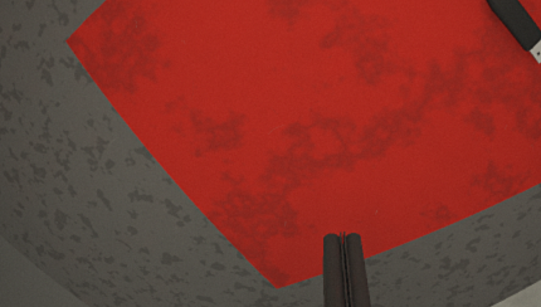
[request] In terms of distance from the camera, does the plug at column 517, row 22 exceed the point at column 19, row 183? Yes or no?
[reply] No.
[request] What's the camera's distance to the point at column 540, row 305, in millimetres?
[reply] About 474 mm.
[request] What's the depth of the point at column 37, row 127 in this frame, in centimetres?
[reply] About 22.5 cm.
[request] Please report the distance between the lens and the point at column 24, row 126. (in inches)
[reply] About 8.9 in.
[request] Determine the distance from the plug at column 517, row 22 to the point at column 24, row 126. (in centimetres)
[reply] About 33.1 cm.
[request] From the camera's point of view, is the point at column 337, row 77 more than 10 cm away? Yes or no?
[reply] Yes.
